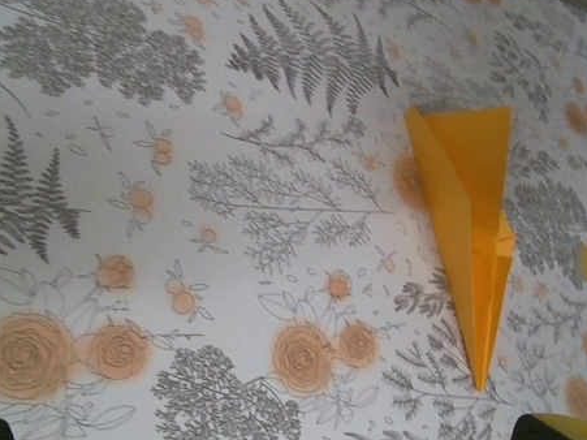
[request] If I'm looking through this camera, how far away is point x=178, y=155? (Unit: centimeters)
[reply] 29.5 centimetres
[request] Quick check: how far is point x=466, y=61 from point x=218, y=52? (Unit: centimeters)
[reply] 26.5 centimetres
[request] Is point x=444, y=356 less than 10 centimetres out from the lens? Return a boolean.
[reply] false
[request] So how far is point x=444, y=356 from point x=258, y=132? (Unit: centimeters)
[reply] 19.7 centimetres
